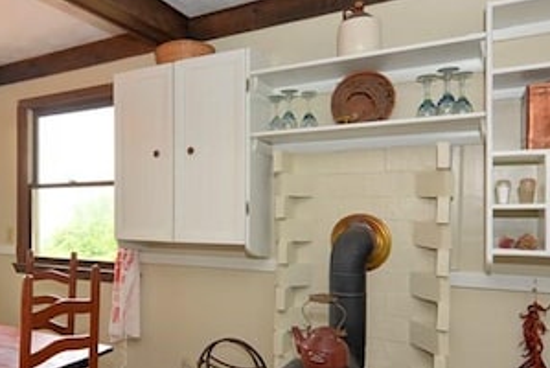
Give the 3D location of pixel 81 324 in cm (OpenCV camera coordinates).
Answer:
(-132, 96, 310)

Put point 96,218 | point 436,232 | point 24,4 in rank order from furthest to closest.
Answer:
point 96,218, point 24,4, point 436,232

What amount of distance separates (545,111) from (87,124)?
268 cm

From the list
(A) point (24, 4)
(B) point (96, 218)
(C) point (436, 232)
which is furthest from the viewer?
(B) point (96, 218)

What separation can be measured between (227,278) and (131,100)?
3.83 ft

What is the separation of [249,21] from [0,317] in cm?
289

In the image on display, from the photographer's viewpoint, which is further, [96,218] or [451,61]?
[96,218]

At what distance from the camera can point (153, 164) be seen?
106 inches

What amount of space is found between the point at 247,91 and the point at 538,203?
1.31 m

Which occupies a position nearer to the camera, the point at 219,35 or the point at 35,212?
the point at 219,35

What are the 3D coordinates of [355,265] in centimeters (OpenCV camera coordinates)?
(32, 36, 219)

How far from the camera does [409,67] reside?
2.42 m

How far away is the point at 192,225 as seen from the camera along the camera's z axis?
2.58 m

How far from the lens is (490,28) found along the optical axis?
80.8 inches

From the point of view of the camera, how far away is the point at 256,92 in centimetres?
254

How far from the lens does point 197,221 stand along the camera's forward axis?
257cm

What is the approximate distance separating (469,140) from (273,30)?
3.78 feet

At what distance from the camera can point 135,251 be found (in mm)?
3020

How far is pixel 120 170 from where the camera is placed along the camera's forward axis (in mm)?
2803

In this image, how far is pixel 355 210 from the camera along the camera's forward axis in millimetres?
2548

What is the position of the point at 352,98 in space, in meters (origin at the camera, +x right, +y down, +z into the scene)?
(0.33, -0.39, 2.46)

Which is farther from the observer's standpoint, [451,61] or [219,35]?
[219,35]

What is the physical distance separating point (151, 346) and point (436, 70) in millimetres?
2213
